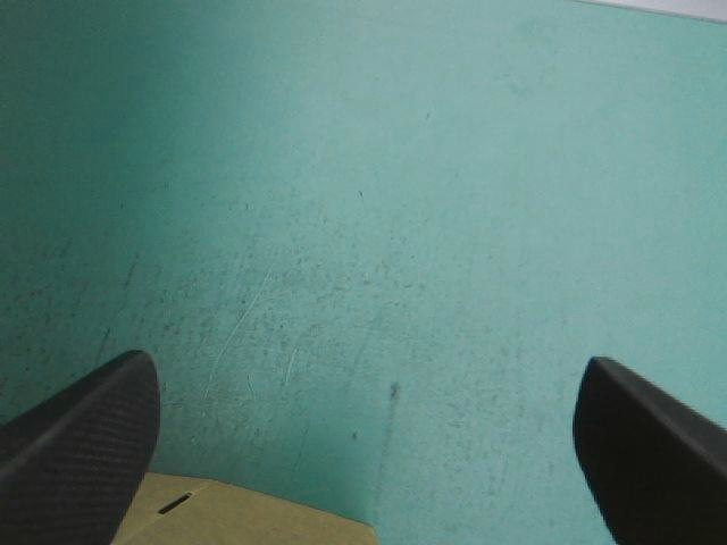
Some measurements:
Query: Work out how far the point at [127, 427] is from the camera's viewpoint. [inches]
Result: Maybe 4.2 in.
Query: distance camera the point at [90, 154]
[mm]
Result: Somewhere near 414 mm.
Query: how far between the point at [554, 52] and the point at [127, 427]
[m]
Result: roughly 0.462 m
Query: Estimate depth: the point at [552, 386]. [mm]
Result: Maybe 382 mm.
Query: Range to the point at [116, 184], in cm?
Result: Maybe 40.8 cm.
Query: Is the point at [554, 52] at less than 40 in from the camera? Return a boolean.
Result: True
